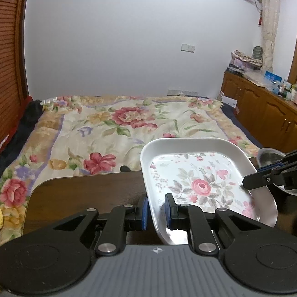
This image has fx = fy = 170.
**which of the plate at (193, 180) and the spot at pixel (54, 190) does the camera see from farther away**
spot at pixel (54, 190)

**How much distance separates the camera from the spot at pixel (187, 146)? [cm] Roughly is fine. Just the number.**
21

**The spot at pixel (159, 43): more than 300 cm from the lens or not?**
No

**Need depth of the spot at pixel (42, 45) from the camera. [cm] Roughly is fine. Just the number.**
129

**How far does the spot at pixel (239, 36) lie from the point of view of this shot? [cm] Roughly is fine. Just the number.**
158

